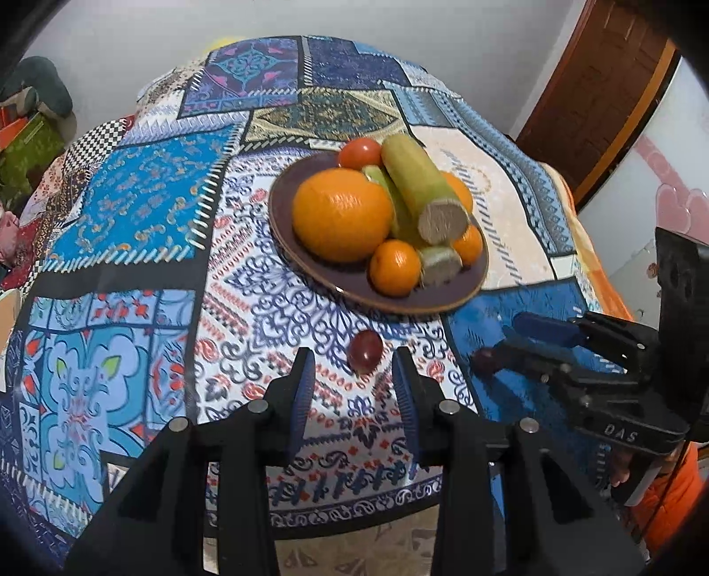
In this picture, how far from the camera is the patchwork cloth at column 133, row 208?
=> ~18.4 cm
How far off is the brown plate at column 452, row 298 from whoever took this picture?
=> ~18.4 cm
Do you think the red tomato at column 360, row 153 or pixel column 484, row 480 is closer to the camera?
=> pixel column 484, row 480
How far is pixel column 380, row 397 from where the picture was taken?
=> ~14.3 cm
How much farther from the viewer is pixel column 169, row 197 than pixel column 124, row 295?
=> ~5.3 cm
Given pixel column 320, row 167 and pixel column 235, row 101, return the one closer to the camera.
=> pixel column 320, row 167
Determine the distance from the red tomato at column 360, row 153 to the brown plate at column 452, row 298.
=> ~14.4 cm
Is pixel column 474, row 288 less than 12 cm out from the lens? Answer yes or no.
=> no
